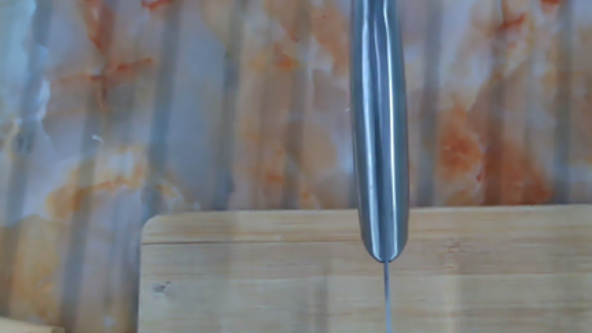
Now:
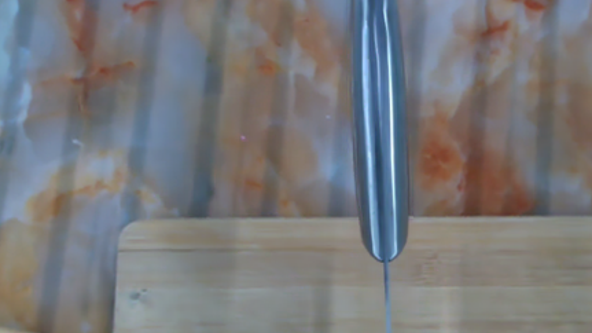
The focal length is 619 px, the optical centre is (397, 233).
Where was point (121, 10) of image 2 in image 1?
[139, 7]
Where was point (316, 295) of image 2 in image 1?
[339, 285]
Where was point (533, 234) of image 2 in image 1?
[554, 222]
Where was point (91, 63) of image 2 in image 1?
[109, 61]
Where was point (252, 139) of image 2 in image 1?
[271, 133]
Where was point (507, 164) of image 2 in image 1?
[525, 154]
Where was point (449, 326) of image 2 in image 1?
[472, 315]
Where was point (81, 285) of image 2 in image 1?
[103, 280]
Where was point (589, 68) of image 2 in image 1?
out of view
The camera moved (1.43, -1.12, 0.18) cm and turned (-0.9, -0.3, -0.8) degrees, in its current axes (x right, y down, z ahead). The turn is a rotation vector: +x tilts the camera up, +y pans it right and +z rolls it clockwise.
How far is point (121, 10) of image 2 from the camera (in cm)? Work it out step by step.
Same point in image 1: (139, 7)
Lens distortion: small
Corrected for the turn = (139, 7) rotated by (0.9, 0.3, 0.8) degrees = (145, -7)
Parallax in x = 145 − 121 = 24 px
Pixels from centre = 145 − 397 = -252 px
Depth = (focal length × move right − pixels from centre × move ahead) ÷ parallax = (619 × 1.43 − (-252) × 0.18) ÷ 24 = (885.17 − (-45.36)) ÷ 24 = 930.53 ÷ 24 = 38.8 cm
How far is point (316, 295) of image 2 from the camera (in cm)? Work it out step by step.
Same point in image 1: (339, 285)
Lens distortion: small
Corrected for the turn = (339, 285) rotated by (0.9, 0.3, 0.8) degrees = (342, 274)
Parallax in x = 342 − 316 = 26 px
Pixels from centre = 342 − 397 = -55 px
Depth = (focal length × move right − pixels from centre × move ahead) ÷ parallax = (619 × 1.43 − (-55) × 0.18) ÷ 26 = (885.17 − (-9.9)) ÷ 26 = 895.07 ÷ 26 = 34.4 cm
